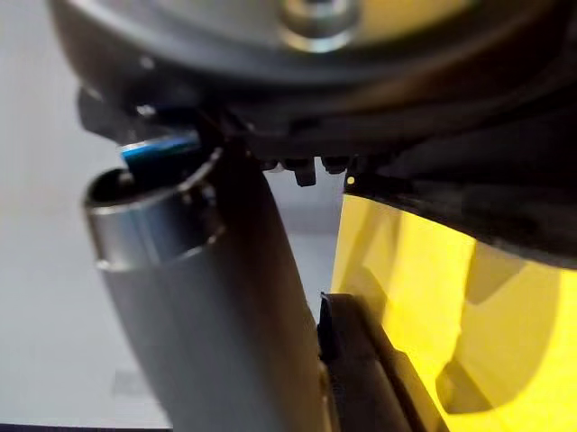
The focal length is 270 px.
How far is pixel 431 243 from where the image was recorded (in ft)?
0.385

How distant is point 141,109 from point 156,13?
17 millimetres

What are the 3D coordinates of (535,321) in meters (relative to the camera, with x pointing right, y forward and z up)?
(0.072, 0.081, -0.030)

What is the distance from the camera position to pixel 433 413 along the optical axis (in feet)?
0.361

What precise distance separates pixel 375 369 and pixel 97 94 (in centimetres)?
15.8

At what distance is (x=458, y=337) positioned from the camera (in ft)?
0.353

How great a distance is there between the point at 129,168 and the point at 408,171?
0.333 feet

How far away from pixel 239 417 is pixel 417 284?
0.325 feet

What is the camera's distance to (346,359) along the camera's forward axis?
15.2 centimetres

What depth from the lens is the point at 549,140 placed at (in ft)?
0.209

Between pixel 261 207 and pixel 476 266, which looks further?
pixel 476 266

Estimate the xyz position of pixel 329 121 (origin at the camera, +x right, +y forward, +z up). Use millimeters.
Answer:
(8, 60, 22)

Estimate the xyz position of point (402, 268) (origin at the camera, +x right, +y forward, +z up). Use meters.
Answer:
(0.054, 0.138, -0.024)

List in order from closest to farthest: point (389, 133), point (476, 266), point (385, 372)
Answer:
point (389, 133), point (476, 266), point (385, 372)

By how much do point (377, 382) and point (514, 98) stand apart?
129mm

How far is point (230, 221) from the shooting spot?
0.049 meters

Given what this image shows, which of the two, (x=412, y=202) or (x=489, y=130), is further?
(x=412, y=202)

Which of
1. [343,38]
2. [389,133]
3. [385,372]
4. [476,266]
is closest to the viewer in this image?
[343,38]

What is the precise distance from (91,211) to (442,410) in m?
0.135

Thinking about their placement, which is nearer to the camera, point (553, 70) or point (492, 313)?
point (553, 70)

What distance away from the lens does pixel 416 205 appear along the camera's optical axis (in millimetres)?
110

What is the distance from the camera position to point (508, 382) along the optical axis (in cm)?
8.9

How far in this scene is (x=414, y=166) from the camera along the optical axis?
11.0 cm
